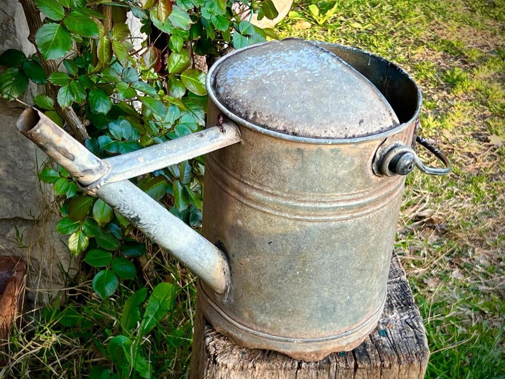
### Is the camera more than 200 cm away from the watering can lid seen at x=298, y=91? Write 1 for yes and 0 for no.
0

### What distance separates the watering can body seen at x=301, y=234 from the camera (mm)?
936 mm

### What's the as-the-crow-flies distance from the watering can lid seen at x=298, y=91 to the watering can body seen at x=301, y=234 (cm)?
15.4 cm

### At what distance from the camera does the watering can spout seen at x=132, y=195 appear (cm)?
87.2 cm

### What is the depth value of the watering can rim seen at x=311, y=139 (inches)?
34.4 in

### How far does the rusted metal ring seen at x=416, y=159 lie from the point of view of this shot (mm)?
897 mm

